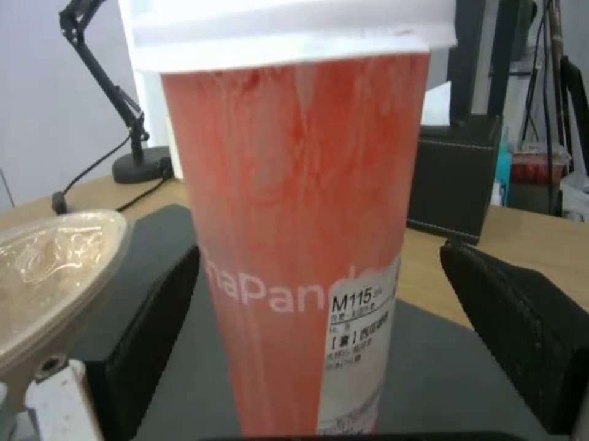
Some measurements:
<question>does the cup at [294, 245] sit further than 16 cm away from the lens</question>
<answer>no</answer>
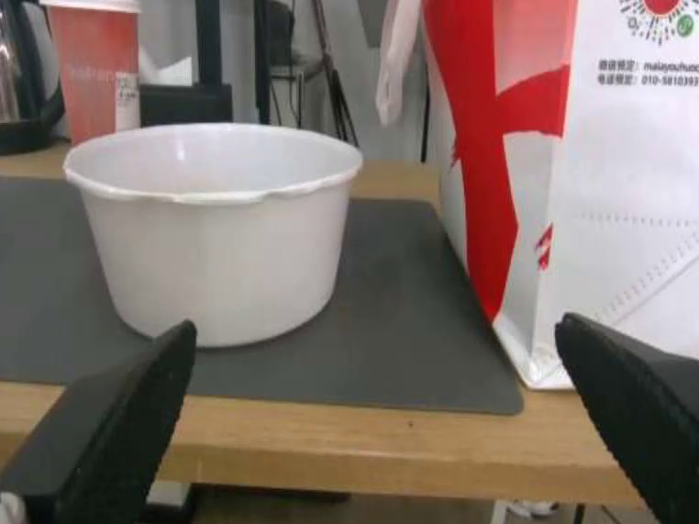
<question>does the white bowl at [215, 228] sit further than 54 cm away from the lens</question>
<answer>no</answer>
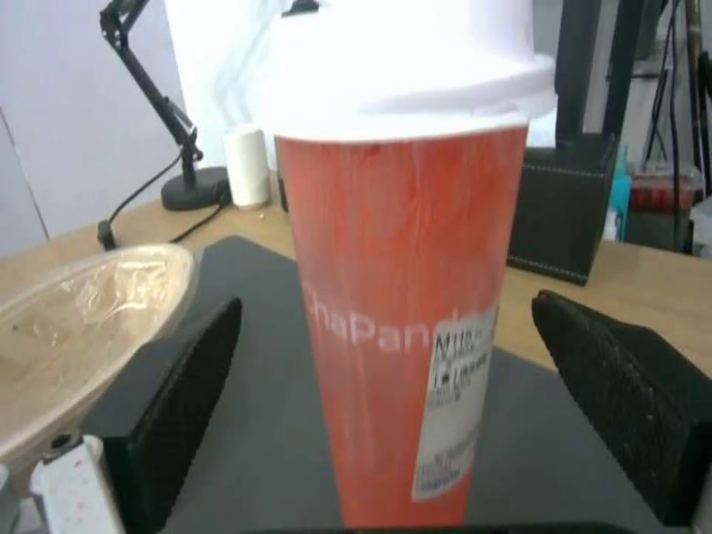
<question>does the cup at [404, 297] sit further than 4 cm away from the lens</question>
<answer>yes</answer>
